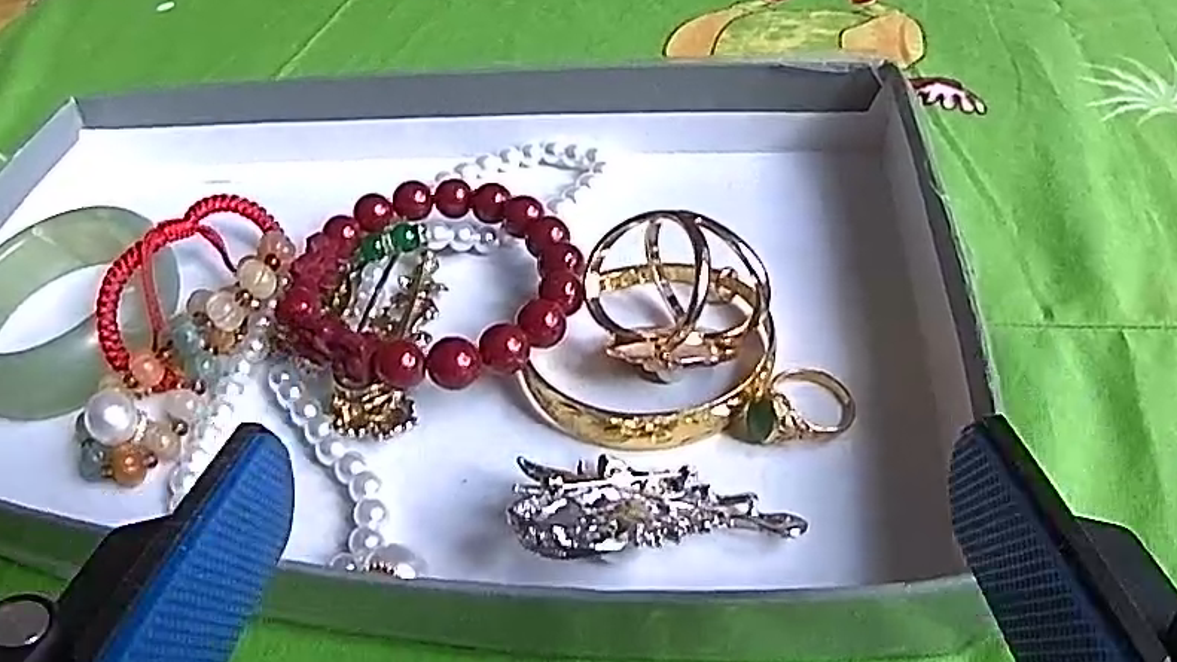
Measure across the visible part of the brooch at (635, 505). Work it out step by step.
Real span ≈ 5.1 cm
Edges: (506, 510), (757, 501)
Apparent span = √((757 - 506)² + (510 - 501)²) = 251 px
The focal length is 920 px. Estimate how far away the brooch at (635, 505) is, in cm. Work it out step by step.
Depth = focal length · real span / apparent span = 920 · 5.1 / 251 = 18.7 cm
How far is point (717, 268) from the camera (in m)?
0.242
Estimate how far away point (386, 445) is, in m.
0.199
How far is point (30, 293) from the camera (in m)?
0.249
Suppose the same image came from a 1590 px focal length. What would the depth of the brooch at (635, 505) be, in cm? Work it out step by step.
Depth = focal length · real span / apparent span = 1590 · 5.1 / 251 = 32.3 cm
